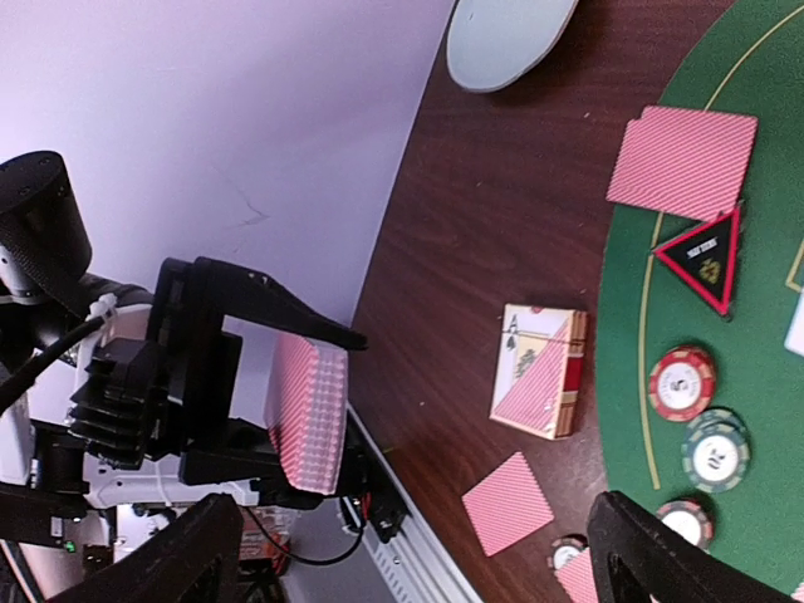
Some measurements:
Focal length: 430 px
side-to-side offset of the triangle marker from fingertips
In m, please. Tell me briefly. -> Probably 0.165 m to the right.
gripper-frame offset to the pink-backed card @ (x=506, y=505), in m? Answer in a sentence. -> It's 0.079 m to the right, 0.197 m down and 0.160 m forward in the gripper's frame.
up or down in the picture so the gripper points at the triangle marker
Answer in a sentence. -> The gripper should go up.
